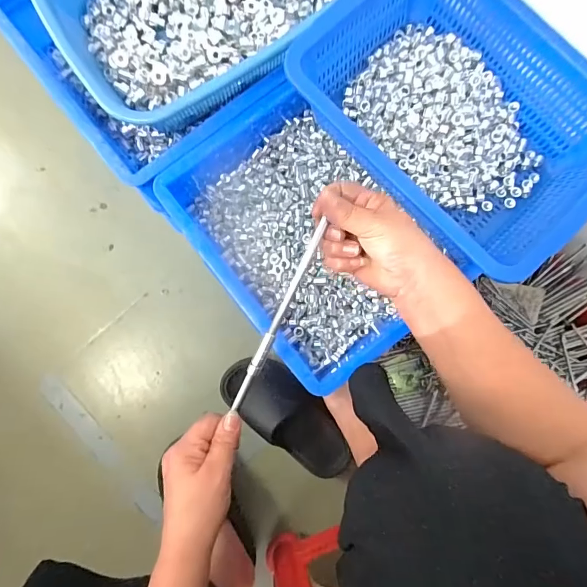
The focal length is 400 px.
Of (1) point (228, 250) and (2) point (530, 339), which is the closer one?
(1) point (228, 250)

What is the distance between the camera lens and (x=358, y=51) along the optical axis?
45.1cm

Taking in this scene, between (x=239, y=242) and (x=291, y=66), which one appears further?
(x=239, y=242)

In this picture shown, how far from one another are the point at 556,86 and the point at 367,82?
199 mm

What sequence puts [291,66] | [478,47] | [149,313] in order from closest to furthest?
[291,66], [478,47], [149,313]

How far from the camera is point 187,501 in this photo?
1.128ft

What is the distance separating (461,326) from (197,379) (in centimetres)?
53.0

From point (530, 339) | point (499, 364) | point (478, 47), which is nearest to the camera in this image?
point (499, 364)

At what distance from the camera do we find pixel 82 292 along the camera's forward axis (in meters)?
0.768

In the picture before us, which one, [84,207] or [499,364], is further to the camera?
[84,207]

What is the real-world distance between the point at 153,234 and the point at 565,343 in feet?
2.363

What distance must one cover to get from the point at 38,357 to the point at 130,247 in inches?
10.72

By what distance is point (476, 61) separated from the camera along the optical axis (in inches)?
17.76

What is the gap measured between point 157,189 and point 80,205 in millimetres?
421

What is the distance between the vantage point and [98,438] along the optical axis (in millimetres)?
740

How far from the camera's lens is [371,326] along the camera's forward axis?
482 mm

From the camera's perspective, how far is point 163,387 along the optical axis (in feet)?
2.430

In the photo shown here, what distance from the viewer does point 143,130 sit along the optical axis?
51.8 centimetres

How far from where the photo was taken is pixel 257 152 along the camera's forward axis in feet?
1.680

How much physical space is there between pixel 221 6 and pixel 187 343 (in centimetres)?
52.3

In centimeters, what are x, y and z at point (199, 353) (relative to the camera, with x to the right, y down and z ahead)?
(-17.4, 11.1, 75.0)

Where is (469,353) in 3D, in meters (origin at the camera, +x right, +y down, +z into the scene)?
(0.149, 0.051, 0.340)

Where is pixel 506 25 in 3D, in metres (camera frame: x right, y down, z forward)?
(0.222, -0.279, 0.417)
